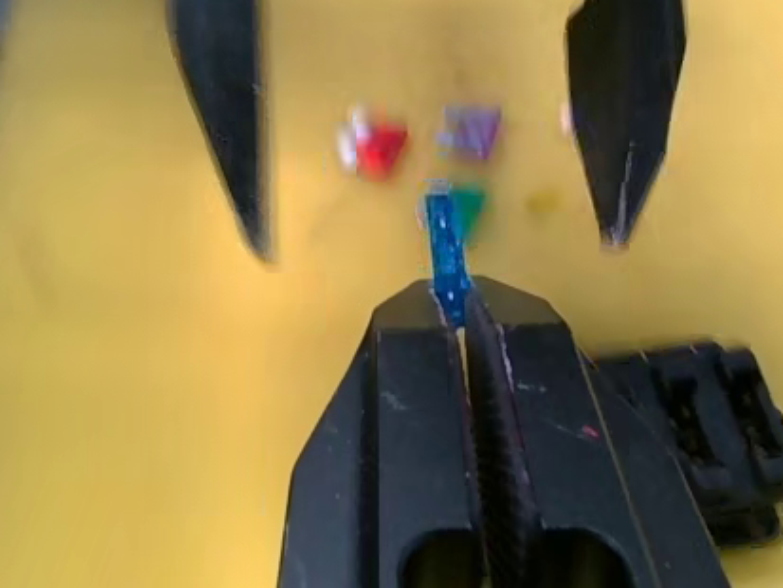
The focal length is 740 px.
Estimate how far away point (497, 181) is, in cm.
22.7
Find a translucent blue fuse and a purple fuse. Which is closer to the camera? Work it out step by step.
Translucent blue fuse: pixel (452, 281), depth ≈ 9.5 cm
Purple fuse: pixel (473, 128), depth ≈ 23.6 cm
Depths: 9.5 < 23.6
Closer to the camera: translucent blue fuse
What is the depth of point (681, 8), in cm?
13.7
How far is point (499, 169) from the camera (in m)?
0.229
